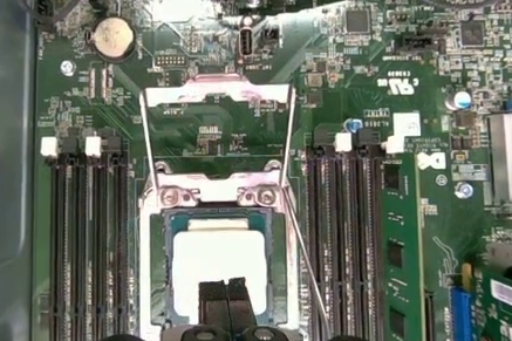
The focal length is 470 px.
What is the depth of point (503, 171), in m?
0.220
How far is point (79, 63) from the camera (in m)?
0.235
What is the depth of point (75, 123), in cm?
23.2
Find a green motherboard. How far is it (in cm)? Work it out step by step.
Pixel: (230, 107)
Edge pixels: (34, 182), (495, 182)
Apparent size = 495 - 34 = 461 px
True size ≈ 22.7 cm
Distance from the camera = focal length * true size / apparent size = 470 * 22.7 / 461 = 23.1 cm
